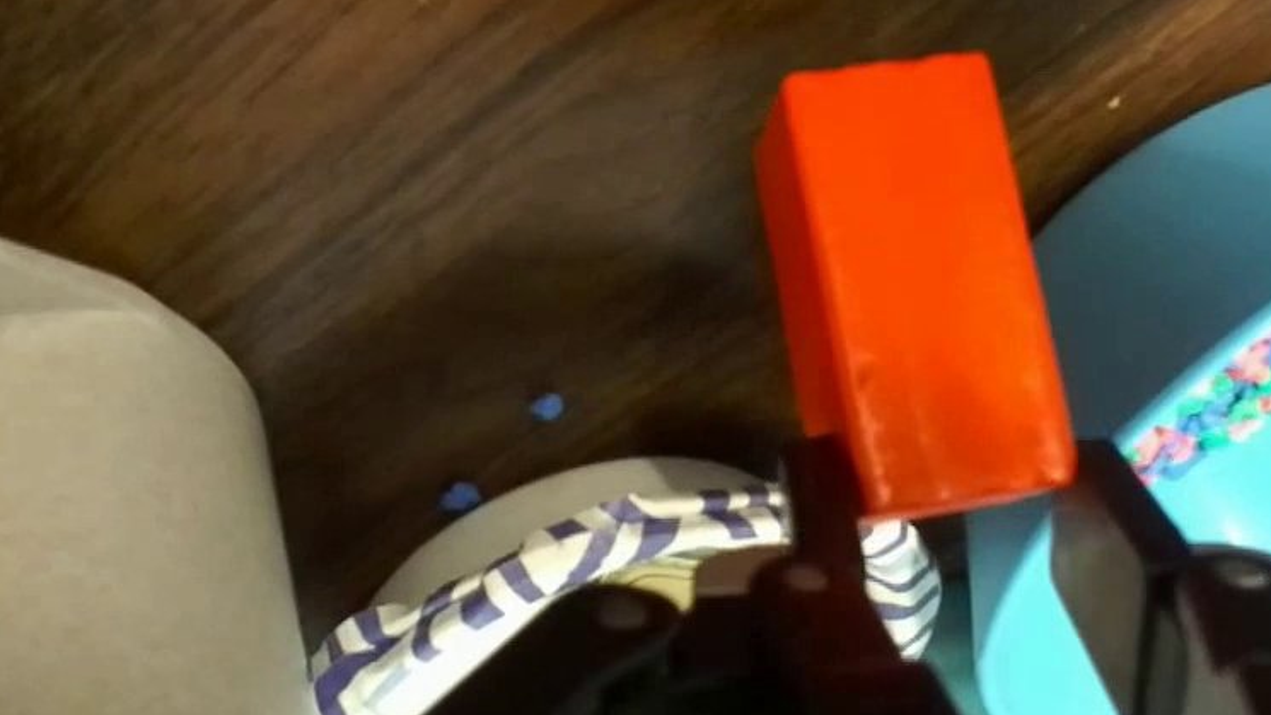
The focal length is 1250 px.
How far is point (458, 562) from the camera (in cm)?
23.1
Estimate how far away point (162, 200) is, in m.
0.18
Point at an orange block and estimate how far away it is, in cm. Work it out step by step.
Location: (908, 289)
Edges: (864, 67), (953, 510)
Size in the image = sqrt((953 - 864)^2 + (510 - 67)^2) = 452 px
True size: about 6.1 cm
Depth = focal length * true size / size in the image = 1250 * 6.1 / 452 = 16.9 cm
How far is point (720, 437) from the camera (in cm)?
26.8
